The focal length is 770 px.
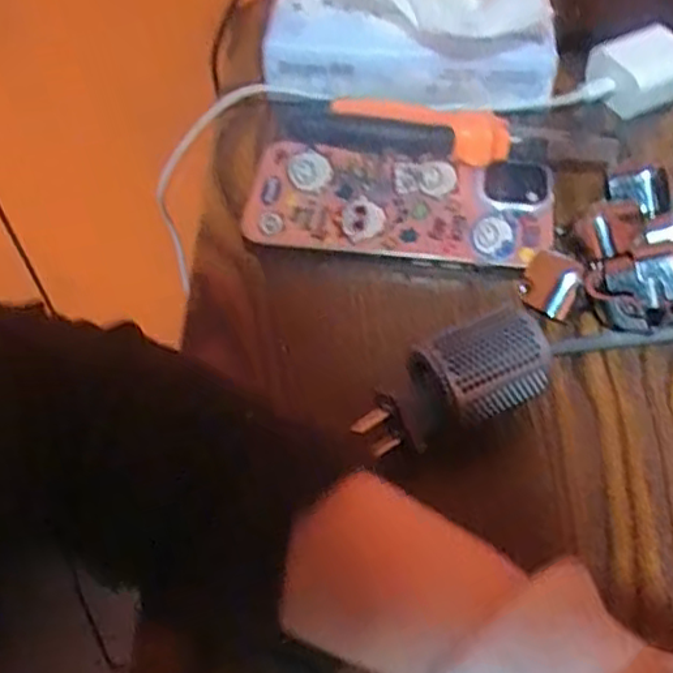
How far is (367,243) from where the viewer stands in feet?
1.17

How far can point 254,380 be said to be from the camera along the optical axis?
0.34 metres

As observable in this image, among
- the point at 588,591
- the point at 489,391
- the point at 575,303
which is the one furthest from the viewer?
the point at 575,303

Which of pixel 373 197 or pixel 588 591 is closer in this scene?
pixel 588 591

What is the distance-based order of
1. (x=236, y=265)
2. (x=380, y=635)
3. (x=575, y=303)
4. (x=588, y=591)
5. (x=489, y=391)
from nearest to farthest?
(x=588, y=591) → (x=380, y=635) → (x=489, y=391) → (x=575, y=303) → (x=236, y=265)

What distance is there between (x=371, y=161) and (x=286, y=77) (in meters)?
0.07

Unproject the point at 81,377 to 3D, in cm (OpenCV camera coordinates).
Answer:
(-9.7, 1.6, 29.6)

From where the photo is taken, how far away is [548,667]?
0.18 meters

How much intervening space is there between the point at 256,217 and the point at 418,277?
0.08m

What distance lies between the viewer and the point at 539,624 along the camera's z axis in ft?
0.60

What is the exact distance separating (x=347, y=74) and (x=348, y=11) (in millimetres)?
31

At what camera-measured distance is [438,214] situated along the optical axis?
0.36 m

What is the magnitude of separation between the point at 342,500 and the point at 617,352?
0.533 feet

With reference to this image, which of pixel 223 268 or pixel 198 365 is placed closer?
pixel 198 365

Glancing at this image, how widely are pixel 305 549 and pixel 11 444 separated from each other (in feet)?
0.52

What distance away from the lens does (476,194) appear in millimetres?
365

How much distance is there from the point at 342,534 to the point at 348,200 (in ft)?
0.64

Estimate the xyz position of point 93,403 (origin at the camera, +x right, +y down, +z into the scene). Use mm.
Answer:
(-96, 27, 307)

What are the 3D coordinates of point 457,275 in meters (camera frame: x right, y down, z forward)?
(0.055, -0.027, 0.347)

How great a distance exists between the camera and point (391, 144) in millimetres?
377

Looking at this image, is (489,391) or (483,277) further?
(483,277)

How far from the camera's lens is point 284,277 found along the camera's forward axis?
360 mm

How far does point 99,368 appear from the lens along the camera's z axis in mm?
293
